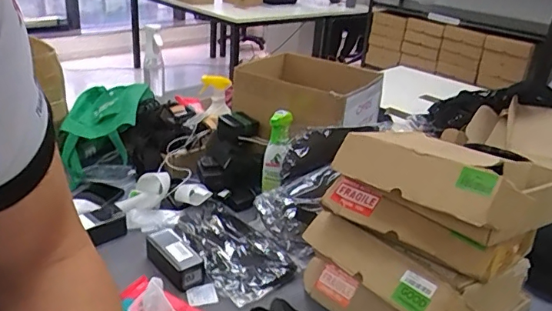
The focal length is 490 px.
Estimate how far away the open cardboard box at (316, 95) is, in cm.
120.7
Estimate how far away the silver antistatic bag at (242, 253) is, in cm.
95.7
